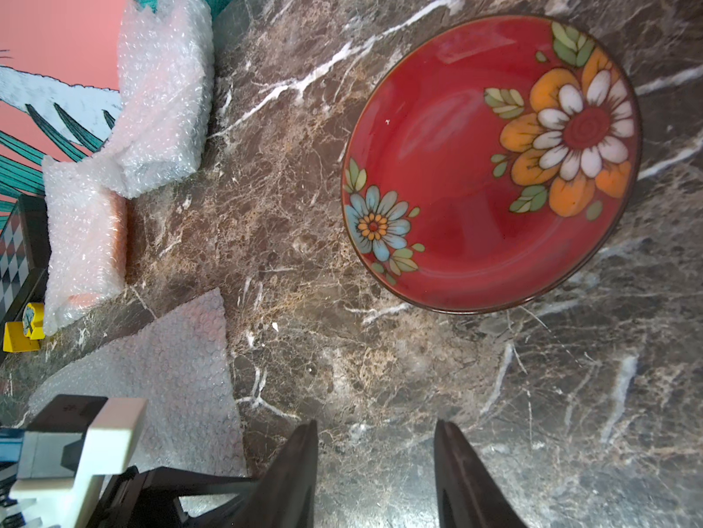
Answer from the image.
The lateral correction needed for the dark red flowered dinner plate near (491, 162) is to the right.
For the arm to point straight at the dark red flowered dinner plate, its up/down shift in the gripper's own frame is 6.3 centimetres up.
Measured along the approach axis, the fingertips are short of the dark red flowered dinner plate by 12.4 centimetres.
